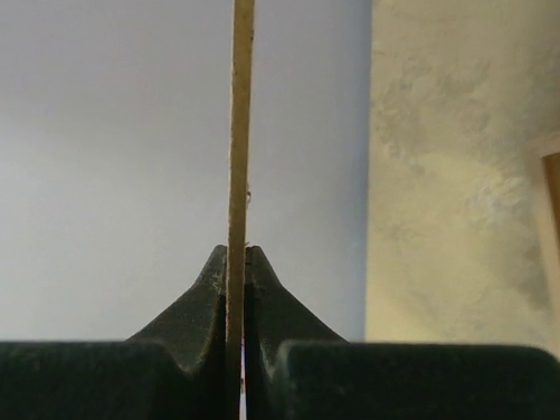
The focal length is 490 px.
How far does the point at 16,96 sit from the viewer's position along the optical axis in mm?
537

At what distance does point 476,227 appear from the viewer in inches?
18.03

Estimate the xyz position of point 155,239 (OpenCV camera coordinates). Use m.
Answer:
(-0.163, 0.039, 0.627)

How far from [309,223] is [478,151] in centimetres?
29.1

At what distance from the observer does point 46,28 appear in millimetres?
532

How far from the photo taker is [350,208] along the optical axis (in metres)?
0.703

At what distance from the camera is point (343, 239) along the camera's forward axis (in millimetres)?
712

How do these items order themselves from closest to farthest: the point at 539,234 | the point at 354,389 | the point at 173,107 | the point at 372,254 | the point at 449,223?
1. the point at 354,389
2. the point at 539,234
3. the point at 449,223
4. the point at 173,107
5. the point at 372,254

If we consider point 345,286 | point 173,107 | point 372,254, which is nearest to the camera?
point 173,107

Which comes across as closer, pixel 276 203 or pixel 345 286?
pixel 276 203

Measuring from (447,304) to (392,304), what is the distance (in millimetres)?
111

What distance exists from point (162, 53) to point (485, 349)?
23.58 inches

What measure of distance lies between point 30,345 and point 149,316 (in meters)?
0.649

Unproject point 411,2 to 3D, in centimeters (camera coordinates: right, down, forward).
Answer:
(13.6, -21.6, 51.3)

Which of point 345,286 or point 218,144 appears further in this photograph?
point 345,286

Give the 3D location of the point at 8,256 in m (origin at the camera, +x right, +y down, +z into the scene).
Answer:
(-0.335, 0.057, 0.573)

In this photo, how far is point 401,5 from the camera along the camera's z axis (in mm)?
531

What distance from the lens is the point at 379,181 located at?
2.025ft

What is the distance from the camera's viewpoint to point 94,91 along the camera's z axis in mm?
563

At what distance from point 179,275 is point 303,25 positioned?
36.6 cm

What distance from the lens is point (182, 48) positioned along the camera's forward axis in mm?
584

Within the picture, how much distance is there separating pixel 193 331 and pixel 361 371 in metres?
0.053

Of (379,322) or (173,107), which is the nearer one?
(173,107)
